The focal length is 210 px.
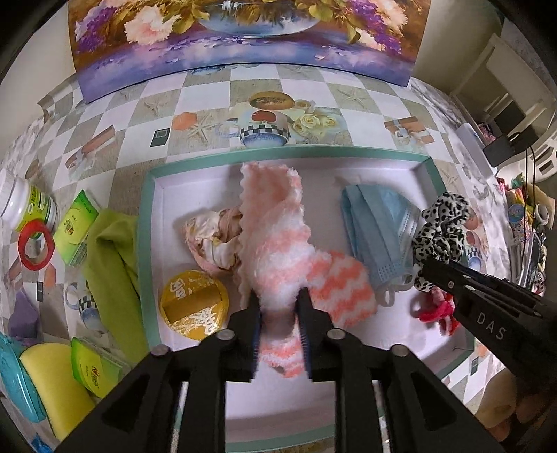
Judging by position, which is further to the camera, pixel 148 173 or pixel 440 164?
pixel 440 164

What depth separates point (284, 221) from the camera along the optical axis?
0.347 ft

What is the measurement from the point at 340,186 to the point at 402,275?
0.326 ft

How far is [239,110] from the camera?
208 millimetres

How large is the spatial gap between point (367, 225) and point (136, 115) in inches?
11.69

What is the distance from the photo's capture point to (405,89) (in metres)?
0.271

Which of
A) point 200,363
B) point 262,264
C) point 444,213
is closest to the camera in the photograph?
point 200,363

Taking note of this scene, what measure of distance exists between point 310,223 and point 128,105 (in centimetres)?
29.5

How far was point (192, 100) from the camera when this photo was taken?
0.208 metres

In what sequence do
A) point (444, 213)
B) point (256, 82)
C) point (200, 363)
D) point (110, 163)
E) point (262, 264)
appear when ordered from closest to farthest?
point (200, 363)
point (262, 264)
point (444, 213)
point (110, 163)
point (256, 82)

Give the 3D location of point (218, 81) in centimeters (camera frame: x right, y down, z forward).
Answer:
(-7.9, -21.3, 22.1)

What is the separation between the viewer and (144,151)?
0.603 ft

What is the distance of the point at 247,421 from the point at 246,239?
152 mm

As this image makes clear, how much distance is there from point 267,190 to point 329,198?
7.4cm

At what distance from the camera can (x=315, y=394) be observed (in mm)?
142

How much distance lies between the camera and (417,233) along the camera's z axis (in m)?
0.164

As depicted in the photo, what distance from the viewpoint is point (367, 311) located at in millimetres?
137

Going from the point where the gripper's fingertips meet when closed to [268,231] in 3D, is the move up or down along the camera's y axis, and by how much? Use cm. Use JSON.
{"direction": "up", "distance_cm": 3.9}

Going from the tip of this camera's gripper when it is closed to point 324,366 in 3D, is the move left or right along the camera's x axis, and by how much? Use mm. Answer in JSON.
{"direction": "right", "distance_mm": 17}

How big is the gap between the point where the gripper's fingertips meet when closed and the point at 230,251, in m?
0.041

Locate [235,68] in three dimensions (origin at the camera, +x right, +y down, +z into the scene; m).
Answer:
(-0.061, -0.249, 0.233)

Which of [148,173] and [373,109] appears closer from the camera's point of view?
[148,173]

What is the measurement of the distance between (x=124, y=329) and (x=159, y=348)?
11.0 cm

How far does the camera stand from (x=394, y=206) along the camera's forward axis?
0.555 feet

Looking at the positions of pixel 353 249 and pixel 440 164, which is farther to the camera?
pixel 440 164

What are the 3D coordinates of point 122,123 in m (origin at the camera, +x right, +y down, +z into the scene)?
(-0.202, -0.151, 0.192)

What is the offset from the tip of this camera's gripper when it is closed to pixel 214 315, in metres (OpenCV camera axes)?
(-0.043, 0.017, 0.005)
